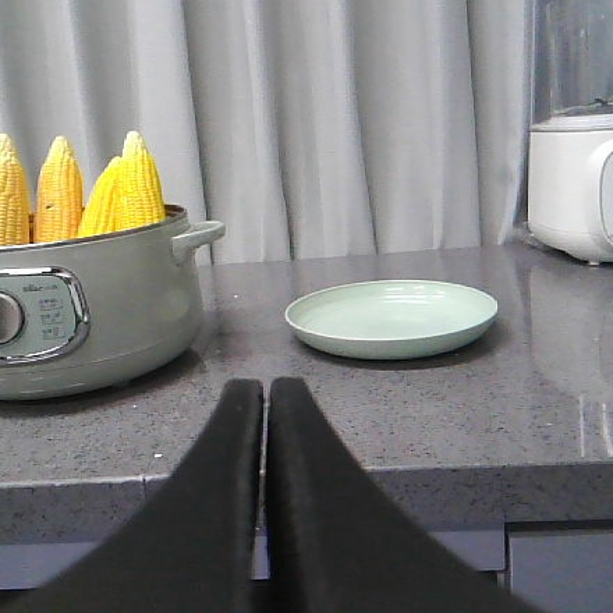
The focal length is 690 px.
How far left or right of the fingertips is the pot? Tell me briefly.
6.8 inches left, approximately.
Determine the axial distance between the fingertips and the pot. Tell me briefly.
14.6 inches from the fingertips.
